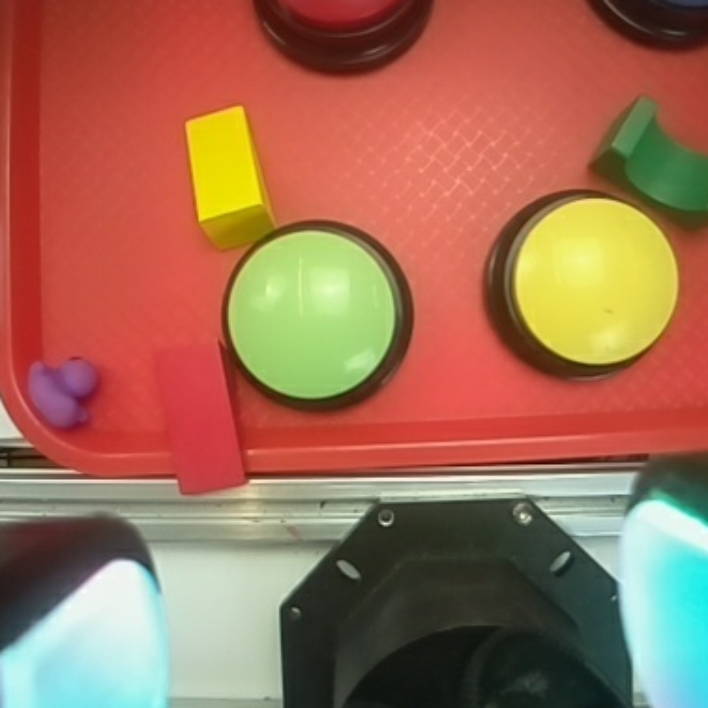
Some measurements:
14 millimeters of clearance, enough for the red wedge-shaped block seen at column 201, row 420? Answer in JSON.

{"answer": false}

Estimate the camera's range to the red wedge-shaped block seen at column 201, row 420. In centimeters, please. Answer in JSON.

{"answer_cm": 26.6}

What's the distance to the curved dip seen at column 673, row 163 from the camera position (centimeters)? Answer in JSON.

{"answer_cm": 27.8}

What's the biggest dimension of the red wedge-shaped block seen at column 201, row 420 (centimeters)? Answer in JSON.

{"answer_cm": 6.3}

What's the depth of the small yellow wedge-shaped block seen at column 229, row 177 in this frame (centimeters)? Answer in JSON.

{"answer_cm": 27.3}

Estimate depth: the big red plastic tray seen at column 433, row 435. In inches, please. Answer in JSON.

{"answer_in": 11.2}

